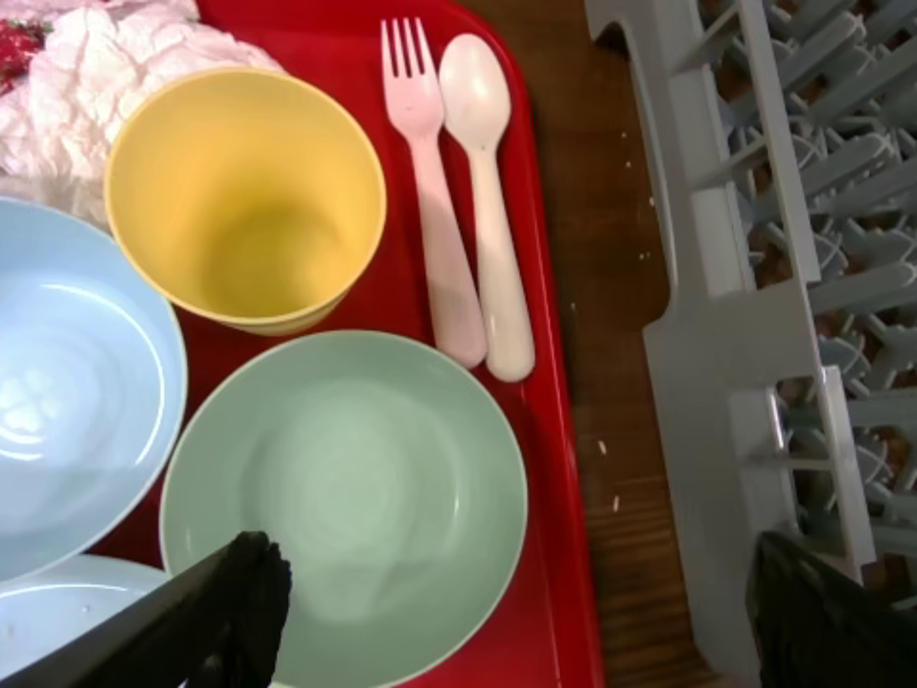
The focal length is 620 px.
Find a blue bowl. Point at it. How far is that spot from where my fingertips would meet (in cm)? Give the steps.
Where the fingertips would meet: at (512, 564), depth ≈ 9.5 cm
Blue bowl: at (44, 337), depth ≈ 22.8 cm
Ahead = object depth - fingertip depth = 22.8 - 9.5 = 13.3 cm
Right of the fingertips ≈ -17.5 cm
Down from the fingertips ≈ -3.7 cm
Total distance = sqrt(ahead^2 + right^2 + down^2) = sqrt(13.3^2 + (-17.5)^2 + (-3.7)^2) = 22.3 cm
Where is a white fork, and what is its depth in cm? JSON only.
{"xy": [409, 77], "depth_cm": 28.1}
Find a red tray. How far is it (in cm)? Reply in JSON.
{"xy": [532, 650], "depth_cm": 26.4}
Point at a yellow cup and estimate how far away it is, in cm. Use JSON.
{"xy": [243, 169], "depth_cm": 22.6}
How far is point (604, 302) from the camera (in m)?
0.303
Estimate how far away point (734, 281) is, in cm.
24.9
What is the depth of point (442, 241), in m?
0.271
